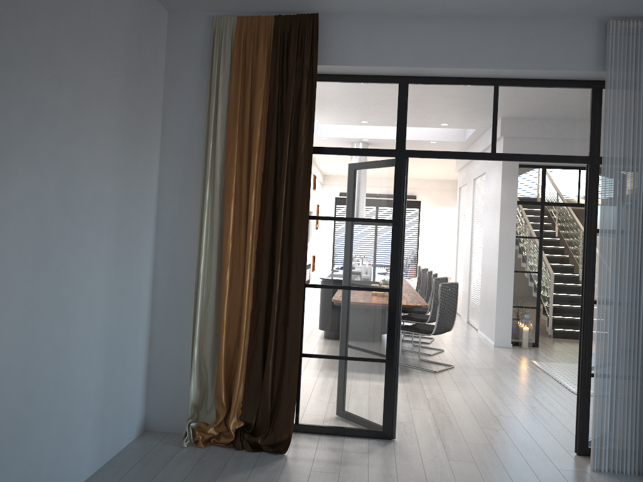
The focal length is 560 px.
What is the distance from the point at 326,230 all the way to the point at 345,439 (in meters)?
1.54

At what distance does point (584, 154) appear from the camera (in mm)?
4035

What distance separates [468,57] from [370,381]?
244 cm

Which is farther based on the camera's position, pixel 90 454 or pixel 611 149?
pixel 611 149

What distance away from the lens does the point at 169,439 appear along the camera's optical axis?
3.90 meters

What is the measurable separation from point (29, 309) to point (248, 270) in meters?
1.53

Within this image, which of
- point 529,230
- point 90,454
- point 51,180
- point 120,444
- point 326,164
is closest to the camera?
point 51,180

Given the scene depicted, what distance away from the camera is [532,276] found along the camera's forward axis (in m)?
8.28

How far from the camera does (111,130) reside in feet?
10.9

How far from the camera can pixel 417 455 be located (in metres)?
3.83

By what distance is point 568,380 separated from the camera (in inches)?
242

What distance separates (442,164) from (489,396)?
8.60 m

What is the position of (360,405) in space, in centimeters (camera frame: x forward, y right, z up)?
(414, 29, -133)

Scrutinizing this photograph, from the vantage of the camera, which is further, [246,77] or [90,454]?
[246,77]

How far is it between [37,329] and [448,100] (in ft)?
10.1

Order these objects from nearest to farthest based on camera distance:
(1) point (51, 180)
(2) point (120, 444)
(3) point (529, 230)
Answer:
(1) point (51, 180) → (2) point (120, 444) → (3) point (529, 230)

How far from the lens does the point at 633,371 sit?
12.2 feet

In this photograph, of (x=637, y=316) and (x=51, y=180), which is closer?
(x=51, y=180)

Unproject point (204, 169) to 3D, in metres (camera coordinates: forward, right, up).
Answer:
(4.01, -0.84, 0.41)

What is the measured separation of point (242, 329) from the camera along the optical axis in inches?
151

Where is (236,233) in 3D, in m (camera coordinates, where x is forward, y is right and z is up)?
(3.96, -0.60, -0.05)

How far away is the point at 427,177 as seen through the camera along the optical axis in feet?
52.6

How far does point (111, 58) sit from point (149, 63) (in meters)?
0.57
